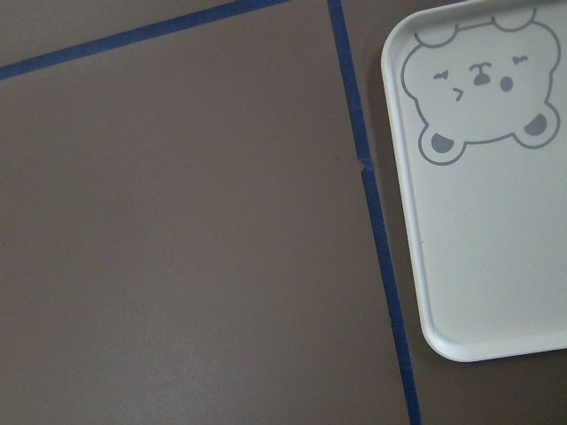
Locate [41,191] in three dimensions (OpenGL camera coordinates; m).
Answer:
(-0.205, 0.020, -0.348)

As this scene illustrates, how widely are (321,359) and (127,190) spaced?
0.704 ft

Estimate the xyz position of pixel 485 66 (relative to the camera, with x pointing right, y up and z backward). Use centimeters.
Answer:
(14.7, 10.8, -30.0)

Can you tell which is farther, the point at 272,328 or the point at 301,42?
the point at 272,328

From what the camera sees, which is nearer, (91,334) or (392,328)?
(392,328)

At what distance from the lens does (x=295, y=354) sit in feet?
1.146

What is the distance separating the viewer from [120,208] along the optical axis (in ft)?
1.129

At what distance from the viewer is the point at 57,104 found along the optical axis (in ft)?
1.098

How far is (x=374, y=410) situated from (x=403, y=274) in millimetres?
122

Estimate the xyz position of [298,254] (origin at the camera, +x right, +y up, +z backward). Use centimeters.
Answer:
(1.2, -3.2, -33.6)

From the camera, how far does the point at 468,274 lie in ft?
1.061

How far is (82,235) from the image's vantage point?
351 mm

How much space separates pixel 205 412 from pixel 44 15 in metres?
0.357

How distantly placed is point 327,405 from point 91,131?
0.303 m

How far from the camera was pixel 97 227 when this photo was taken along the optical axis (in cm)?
34.8

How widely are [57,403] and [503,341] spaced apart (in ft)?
1.292

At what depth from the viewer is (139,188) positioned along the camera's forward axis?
340 millimetres

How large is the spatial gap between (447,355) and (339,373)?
0.088 m

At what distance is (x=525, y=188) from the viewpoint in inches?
12.22

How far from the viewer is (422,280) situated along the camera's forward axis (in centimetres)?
32.4
